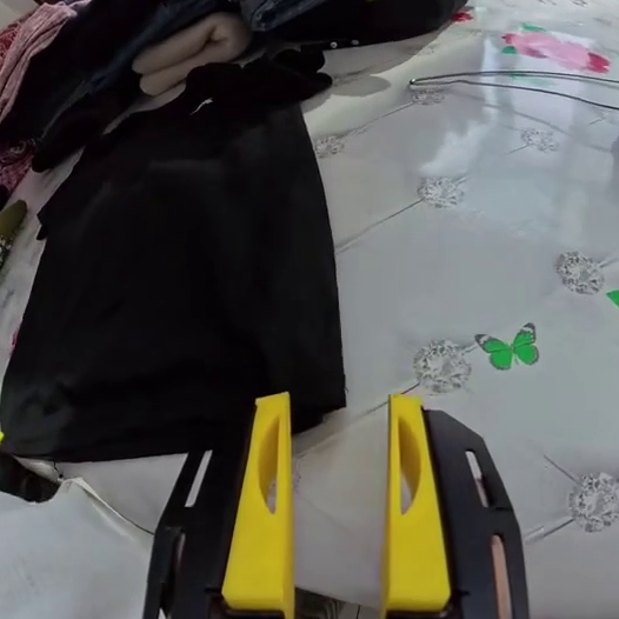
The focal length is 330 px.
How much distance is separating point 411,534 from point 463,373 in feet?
0.428

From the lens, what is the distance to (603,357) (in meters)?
0.147

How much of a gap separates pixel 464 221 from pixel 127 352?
0.280 m

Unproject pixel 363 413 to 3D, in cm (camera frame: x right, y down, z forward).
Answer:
(3.1, 5.8, 17.9)

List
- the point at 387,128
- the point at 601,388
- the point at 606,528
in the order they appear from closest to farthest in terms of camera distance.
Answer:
the point at 606,528 → the point at 601,388 → the point at 387,128

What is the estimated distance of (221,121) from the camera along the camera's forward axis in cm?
35.5

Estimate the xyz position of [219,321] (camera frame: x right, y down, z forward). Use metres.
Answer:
(-0.065, 0.007, 0.238)

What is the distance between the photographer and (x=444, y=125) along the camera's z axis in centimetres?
26.6

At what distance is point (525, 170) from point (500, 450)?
0.691 ft

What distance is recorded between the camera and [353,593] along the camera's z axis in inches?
5.50

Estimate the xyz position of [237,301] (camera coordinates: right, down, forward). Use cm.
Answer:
(-5.1, -0.7, 23.6)

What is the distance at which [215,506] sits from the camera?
68 millimetres

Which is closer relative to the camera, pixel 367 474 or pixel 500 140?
pixel 367 474

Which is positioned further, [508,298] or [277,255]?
[277,255]

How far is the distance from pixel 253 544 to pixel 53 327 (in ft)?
1.336

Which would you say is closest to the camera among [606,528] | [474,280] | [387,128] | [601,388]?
[606,528]

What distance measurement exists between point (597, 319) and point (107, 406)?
0.371 meters

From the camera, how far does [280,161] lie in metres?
0.290

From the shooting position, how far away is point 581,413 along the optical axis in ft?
0.450

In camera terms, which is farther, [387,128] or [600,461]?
[387,128]

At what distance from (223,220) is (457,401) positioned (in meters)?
0.225

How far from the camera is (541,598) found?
0.330 ft

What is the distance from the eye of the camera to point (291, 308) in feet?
0.719
